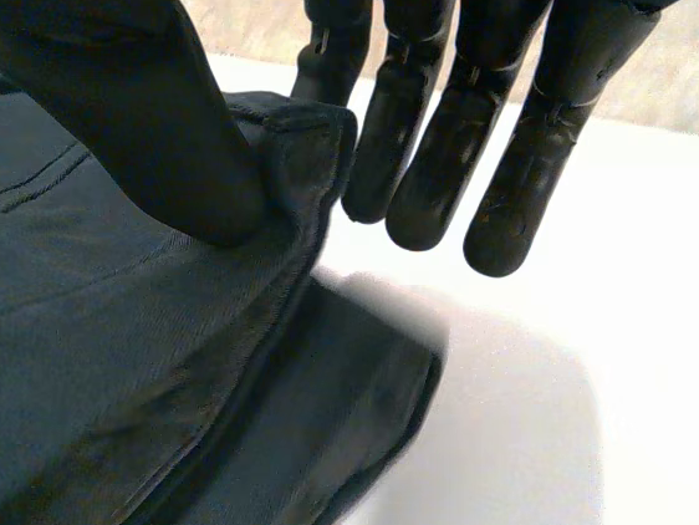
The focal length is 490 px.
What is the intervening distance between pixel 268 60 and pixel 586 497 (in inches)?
24.33

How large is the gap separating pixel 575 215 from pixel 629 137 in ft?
0.697

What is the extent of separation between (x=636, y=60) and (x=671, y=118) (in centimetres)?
6.4

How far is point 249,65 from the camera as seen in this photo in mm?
623

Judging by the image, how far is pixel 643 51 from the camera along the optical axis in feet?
1.462

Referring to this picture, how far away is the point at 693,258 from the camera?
0.775 ft

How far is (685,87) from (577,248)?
31.9 centimetres

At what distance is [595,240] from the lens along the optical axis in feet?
0.808

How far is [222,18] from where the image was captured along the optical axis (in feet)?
2.117

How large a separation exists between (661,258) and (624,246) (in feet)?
0.053

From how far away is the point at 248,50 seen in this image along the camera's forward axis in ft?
2.128

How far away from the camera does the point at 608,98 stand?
475mm

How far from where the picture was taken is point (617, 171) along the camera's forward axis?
34.4 centimetres

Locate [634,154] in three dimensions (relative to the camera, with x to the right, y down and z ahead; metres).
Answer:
(0.223, -0.084, 0.381)

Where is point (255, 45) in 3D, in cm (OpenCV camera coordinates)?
(-12.3, -28.5, 63.9)

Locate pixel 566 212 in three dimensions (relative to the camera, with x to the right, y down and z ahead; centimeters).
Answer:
(12.0, -2.8, 27.2)

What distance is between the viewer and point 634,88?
0.461 metres
